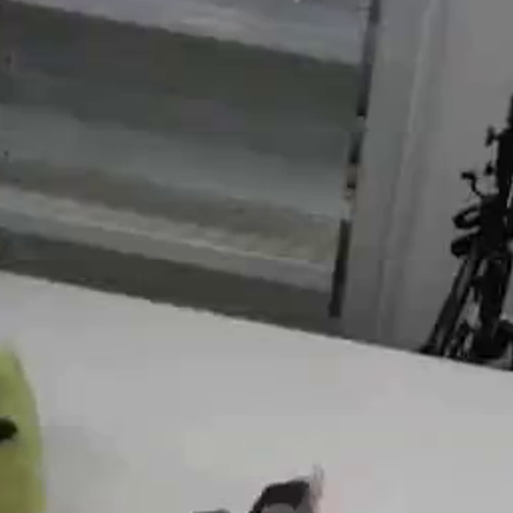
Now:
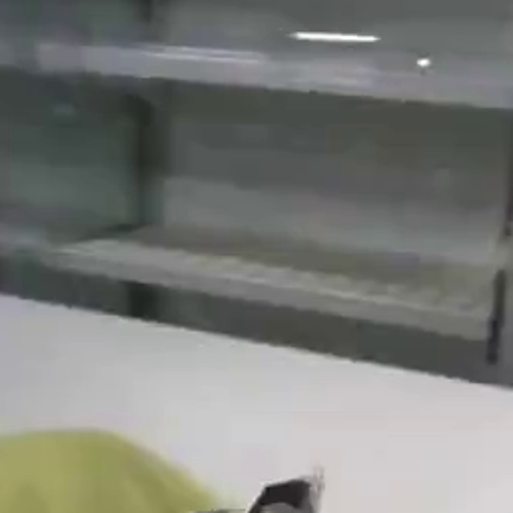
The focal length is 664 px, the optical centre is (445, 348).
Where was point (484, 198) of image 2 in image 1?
[329, 150]
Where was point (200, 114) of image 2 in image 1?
[28, 38]
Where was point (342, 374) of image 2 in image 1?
[167, 319]
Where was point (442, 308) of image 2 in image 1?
[288, 259]
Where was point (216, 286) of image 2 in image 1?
[45, 227]
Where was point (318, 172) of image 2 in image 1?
[164, 113]
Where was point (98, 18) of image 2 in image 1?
out of view
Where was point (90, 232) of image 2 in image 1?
out of view
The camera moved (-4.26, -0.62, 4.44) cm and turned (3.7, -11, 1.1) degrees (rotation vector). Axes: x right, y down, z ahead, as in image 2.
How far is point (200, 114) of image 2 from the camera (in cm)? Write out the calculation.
Match in image 1: (28, 38)
Lens distortion: too large to triangulate
Depth ≈ 148.0 cm
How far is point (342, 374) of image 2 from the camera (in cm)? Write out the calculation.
Match in image 1: (167, 319)
Lens distortion: small
Corrected for the turn = (167, 319) rotated by (-3.7, 11, -1.1) degrees = (307, 366)
Shift in x = 307 - 342 = -35 px
Pixels from centre = 307 - 445 = -138 px
Depth = (focal length × move right - pixels from centre × move ahead) / shift = (664 × (-4.26) - (-138) × 4.44) / (-35) = (-2828.64 - (-612.72)) / (-35) = -2215.92 / (-35) = 63.3 cm
